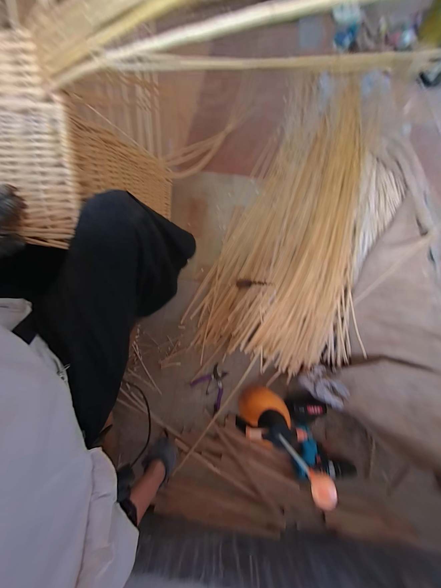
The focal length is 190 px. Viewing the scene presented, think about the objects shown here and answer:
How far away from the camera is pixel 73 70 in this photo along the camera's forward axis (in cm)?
24.6

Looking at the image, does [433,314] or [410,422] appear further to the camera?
[433,314]

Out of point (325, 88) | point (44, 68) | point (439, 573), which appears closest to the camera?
point (44, 68)

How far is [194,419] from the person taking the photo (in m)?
0.623

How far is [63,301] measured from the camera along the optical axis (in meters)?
0.326

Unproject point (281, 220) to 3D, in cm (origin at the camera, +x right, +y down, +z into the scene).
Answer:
(26.1, -31.5, 80.1)

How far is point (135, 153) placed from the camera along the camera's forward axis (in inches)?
20.15

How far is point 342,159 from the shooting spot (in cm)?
83.6

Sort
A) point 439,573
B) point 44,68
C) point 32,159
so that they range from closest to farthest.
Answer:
point 44,68
point 32,159
point 439,573

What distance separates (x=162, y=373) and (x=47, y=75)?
724mm

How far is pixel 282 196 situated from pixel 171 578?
1205mm

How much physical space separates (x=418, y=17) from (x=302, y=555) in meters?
2.406

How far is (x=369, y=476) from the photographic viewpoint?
57.5 cm

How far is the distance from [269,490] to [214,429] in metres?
0.225

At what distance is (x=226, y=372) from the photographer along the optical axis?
2.207 ft

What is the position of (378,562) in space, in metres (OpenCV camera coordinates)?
(0.385, 0.654, 0.457)

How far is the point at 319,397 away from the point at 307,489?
0.270 meters

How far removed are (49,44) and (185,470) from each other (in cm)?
94.1

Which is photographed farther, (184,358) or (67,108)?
(184,358)

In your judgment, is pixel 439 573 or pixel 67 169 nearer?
pixel 67 169

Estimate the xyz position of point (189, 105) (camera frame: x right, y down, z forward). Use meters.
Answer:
(-0.115, -0.707, 0.706)

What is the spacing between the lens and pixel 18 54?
0.275m

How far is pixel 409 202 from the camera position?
0.732 metres
